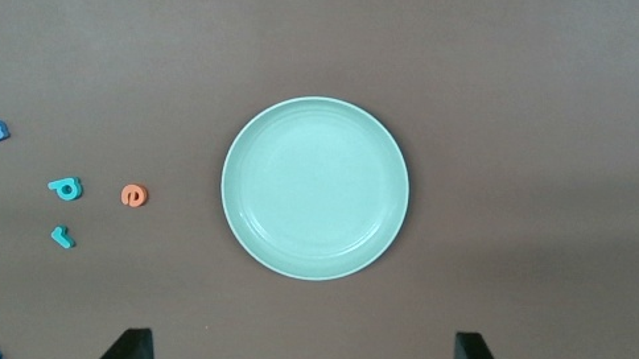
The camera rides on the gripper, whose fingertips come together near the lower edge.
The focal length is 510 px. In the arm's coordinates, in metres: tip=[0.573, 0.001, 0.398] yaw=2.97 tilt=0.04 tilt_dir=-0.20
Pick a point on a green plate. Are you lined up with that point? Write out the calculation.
Green plate: pixel (314, 188)
Spot straight below the gripper: (345, 170)
Error right in the image ≈ -0.034 m
Error up in the image ≈ -0.019 m
Image right, in the arm's axes = (cos(yaw), sin(yaw)) = (cos(2.97), sin(2.97)) = (-0.985, 0.171)
Image up, in the arm's axes = (-sin(yaw), cos(yaw)) = (-0.171, -0.985)
Move = error right × image right + error up × image up = -0.034 × (-0.985, 0.171) + (-0.019) × (-0.171, -0.985) = (0.037, 0.013) m
Target = tip + move = (0.573, 0.001) + (0.037, 0.013) = (0.610, 0.014) m
Length of the move = √(0.037² + 0.013²) = 0.039 m
Lined up (within 0.02 m)? 0.039 ≥ 0.02, so no
